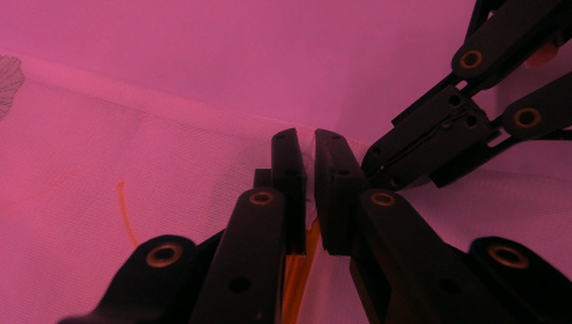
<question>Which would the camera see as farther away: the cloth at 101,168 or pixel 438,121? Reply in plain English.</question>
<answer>Looks like the cloth at 101,168.</answer>
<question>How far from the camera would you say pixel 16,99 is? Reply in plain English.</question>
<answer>I'd estimate 13.1 centimeters.</answer>
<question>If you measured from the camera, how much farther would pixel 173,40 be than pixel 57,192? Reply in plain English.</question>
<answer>Looks like 3.0 centimeters.</answer>
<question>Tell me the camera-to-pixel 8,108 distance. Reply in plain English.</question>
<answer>Maybe 12.9 centimeters.</answer>
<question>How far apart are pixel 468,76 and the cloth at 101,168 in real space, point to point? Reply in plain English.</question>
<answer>Just about 13.4 centimeters.</answer>
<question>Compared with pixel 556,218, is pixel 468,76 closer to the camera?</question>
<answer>yes</answer>
